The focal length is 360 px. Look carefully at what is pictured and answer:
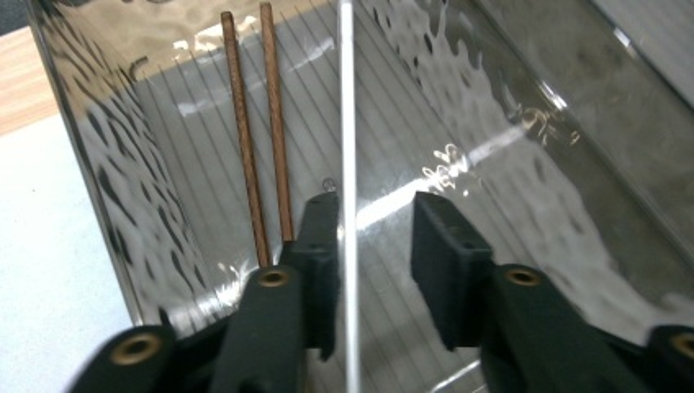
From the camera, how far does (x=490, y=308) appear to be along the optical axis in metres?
0.070

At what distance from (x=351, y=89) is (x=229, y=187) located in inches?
3.44

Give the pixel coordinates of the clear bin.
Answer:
(107, 189)

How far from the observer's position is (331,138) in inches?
7.75

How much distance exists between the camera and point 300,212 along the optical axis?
185mm

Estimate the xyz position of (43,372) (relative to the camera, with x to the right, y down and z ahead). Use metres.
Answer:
(-0.142, 0.082, 0.165)

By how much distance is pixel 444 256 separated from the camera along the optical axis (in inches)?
3.19

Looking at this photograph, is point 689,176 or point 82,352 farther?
point 82,352

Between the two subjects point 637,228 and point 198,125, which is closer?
point 637,228

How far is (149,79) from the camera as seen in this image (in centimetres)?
20.9

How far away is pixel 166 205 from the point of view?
0.555 feet

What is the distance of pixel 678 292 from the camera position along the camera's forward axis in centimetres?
11.2

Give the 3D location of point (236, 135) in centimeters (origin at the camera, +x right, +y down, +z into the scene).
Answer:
(-6.1, -3.4, 19.7)

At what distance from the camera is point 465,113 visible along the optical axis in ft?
0.573

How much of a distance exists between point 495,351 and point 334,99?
0.538ft

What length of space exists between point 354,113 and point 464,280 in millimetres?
143

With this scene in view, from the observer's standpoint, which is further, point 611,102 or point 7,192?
point 7,192

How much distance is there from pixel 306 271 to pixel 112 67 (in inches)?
7.52
